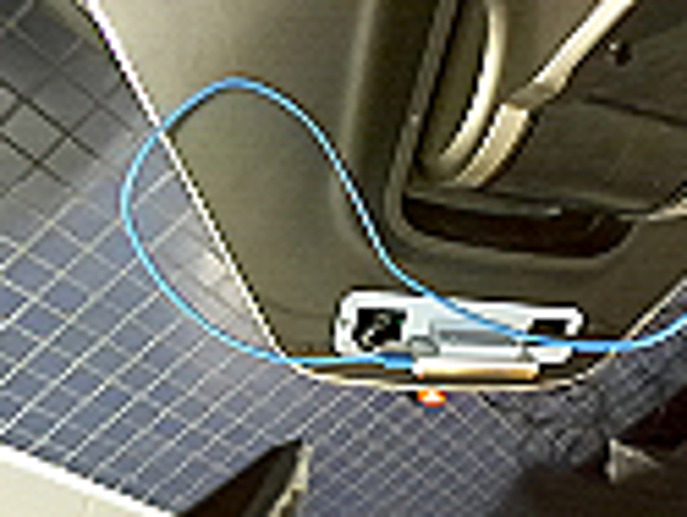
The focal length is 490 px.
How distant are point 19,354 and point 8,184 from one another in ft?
0.846

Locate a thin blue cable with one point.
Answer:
(195, 107)

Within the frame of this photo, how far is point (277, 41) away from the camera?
12.54 inches

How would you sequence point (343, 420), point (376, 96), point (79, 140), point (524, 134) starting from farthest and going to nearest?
point (343, 420)
point (79, 140)
point (376, 96)
point (524, 134)

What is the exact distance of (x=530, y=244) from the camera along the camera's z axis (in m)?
0.375

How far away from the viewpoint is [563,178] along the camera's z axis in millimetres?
269

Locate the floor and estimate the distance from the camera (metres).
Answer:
(41,316), 0.703 metres

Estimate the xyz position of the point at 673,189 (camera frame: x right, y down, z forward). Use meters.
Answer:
(0.195, -0.041, 0.280)

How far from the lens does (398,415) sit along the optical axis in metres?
0.959

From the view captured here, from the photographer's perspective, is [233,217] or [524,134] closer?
[524,134]

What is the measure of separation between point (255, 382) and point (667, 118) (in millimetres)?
736

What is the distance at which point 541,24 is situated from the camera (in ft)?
0.697

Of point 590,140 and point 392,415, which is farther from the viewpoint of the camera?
point 392,415

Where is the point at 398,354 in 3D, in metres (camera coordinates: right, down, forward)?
(0.043, 0.074, 0.377)

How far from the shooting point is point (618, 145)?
0.837 ft

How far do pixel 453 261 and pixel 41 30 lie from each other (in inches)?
20.71

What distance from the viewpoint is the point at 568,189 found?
277mm

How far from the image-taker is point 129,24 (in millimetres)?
297

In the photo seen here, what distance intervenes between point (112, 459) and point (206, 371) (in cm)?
23.8
